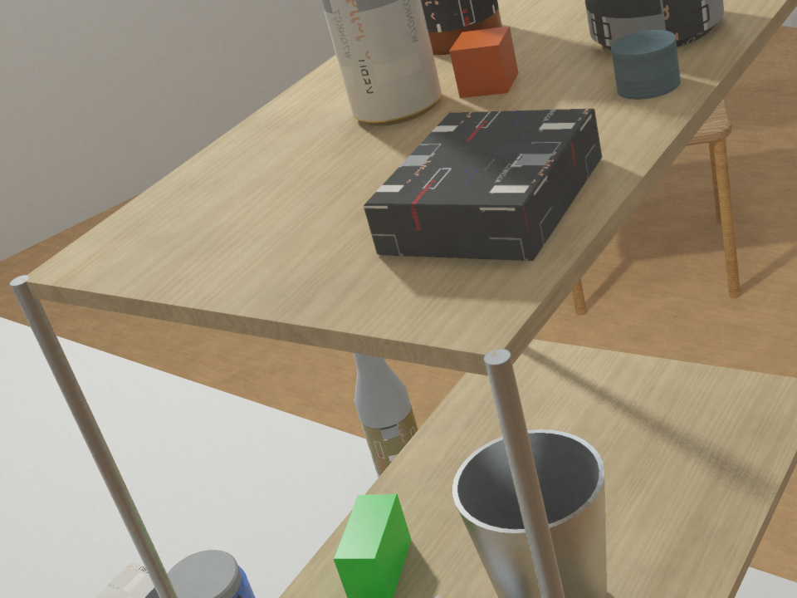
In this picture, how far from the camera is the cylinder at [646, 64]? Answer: about 57.9 cm
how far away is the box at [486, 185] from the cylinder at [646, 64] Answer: about 14.6 cm
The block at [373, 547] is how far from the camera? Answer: about 74.1 cm
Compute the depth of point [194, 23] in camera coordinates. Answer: about 423.5 cm
